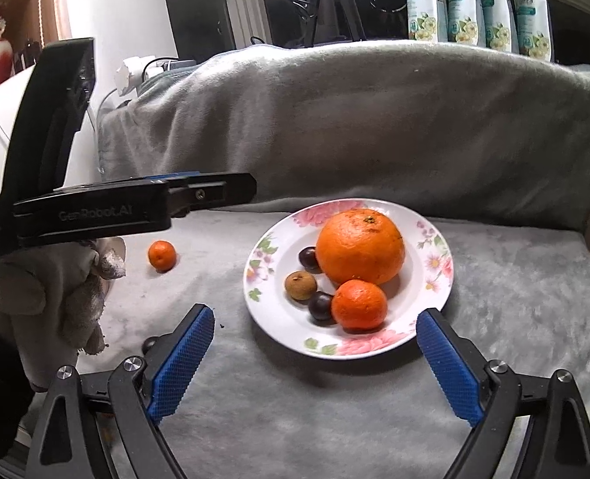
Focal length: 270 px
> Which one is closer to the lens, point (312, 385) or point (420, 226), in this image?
point (312, 385)
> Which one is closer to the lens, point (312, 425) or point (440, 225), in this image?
point (312, 425)
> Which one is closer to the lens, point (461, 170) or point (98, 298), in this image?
point (98, 298)
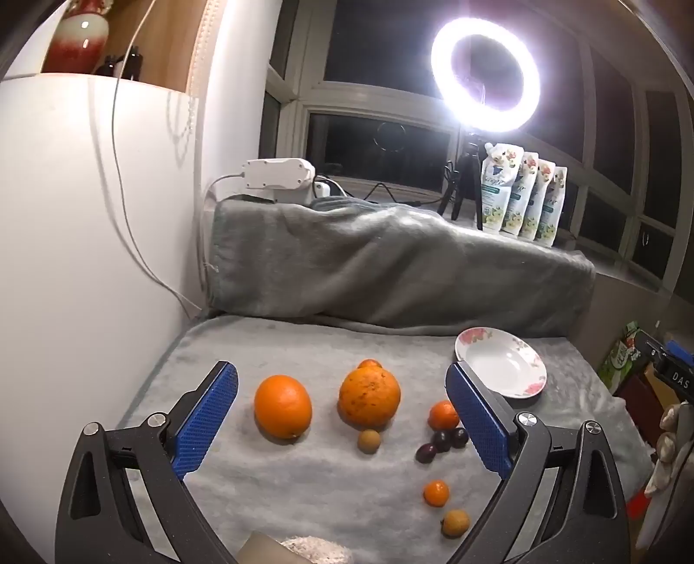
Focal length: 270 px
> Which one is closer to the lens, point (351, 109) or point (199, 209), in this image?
point (199, 209)
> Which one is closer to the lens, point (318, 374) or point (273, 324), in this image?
point (318, 374)
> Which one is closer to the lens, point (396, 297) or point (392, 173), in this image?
point (396, 297)
